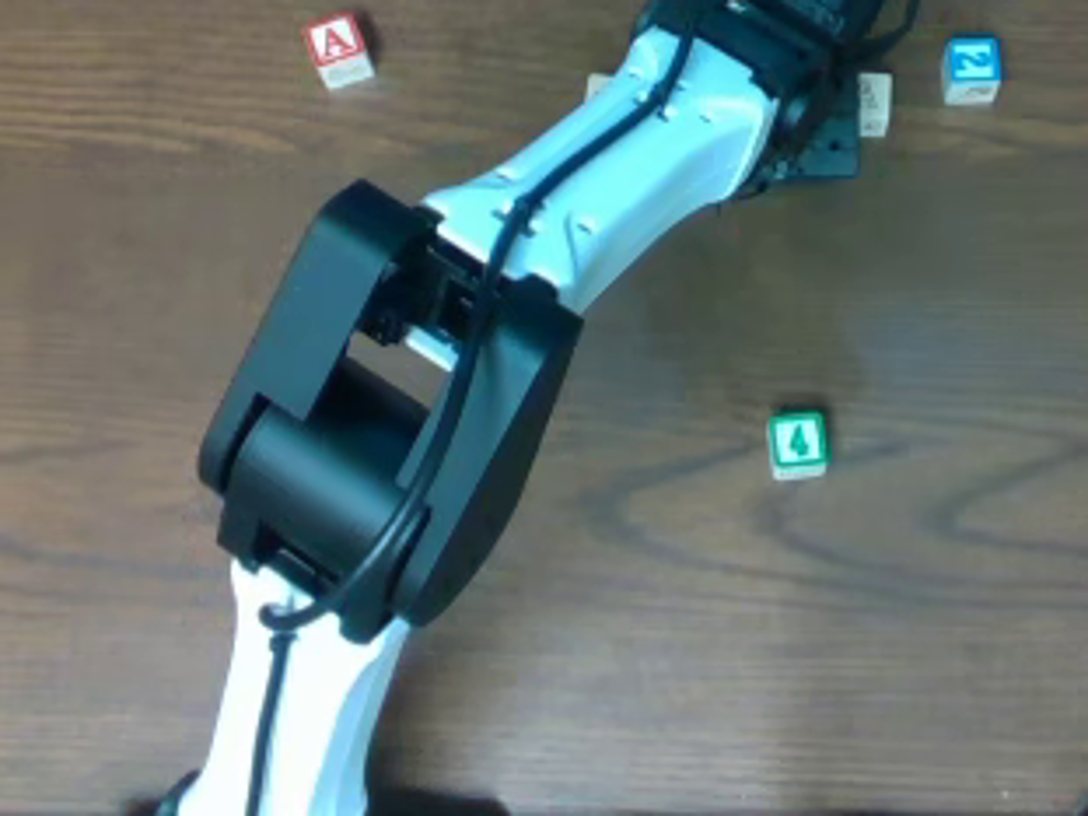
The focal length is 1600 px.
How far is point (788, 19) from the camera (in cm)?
73.1
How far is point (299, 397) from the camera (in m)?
0.519
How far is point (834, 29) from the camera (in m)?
0.728
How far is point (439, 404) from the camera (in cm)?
50.6
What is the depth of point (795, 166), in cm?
85.3
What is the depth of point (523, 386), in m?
0.497
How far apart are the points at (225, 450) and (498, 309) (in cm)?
10.8
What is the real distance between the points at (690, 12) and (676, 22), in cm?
1.2
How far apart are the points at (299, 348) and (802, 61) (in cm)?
25.5
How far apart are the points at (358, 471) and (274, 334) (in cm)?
5.2
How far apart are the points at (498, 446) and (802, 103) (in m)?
0.238
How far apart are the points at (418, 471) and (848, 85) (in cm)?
41.0
